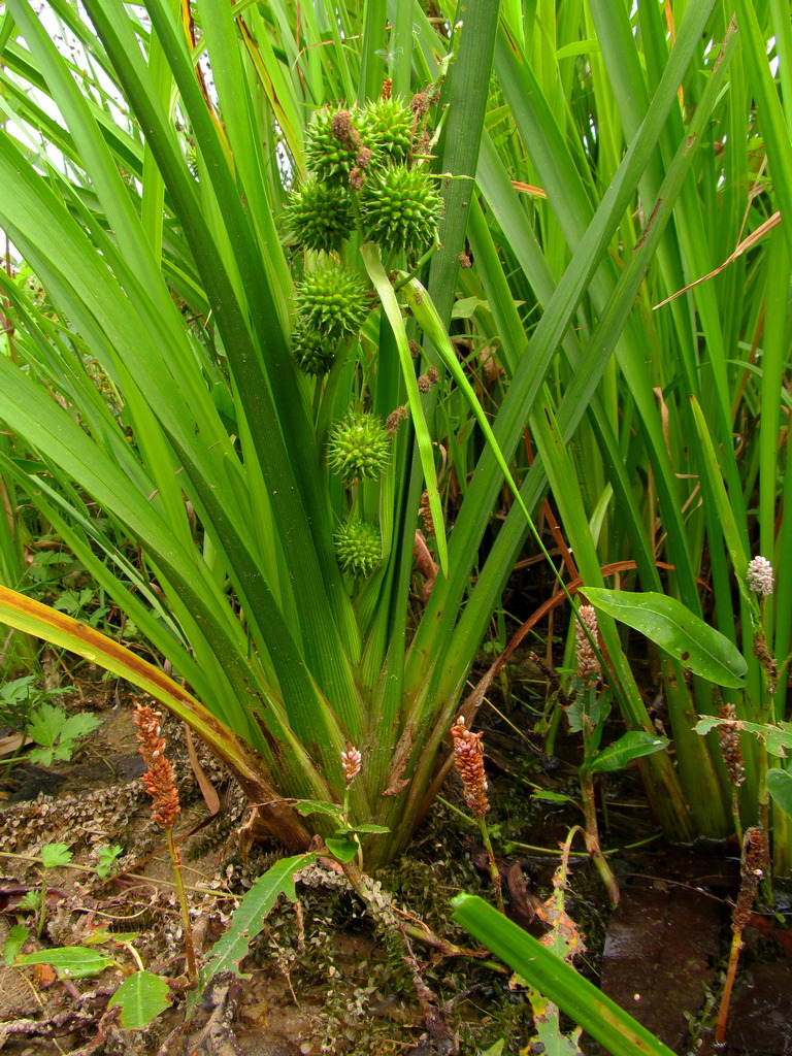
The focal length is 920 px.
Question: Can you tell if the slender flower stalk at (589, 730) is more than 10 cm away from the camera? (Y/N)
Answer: Y

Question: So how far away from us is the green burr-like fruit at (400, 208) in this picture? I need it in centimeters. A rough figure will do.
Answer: 23 cm

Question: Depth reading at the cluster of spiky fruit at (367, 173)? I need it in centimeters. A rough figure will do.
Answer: 23 cm

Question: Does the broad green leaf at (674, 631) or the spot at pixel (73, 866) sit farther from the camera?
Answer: the spot at pixel (73, 866)

